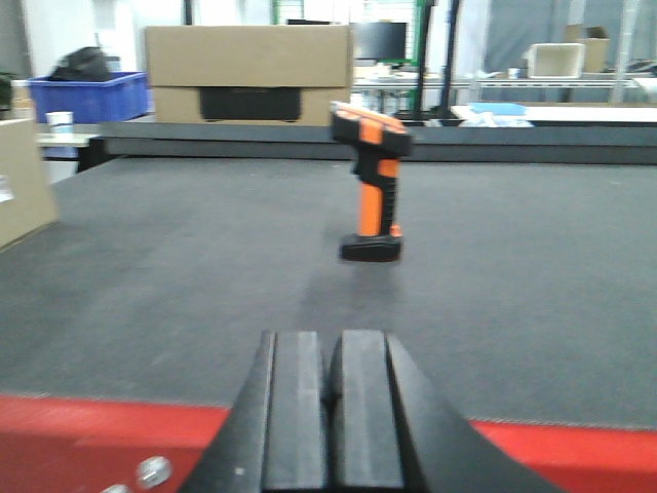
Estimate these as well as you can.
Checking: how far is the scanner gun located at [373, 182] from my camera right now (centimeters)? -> approx. 55 centimeters
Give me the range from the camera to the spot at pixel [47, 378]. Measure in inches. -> approx. 15 inches
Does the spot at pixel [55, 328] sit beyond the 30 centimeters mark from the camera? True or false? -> true
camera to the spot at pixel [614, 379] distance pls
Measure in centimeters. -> approx. 39 centimeters
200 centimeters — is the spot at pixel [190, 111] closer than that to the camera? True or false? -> true
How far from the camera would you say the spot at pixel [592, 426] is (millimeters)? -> approx. 330 millimeters
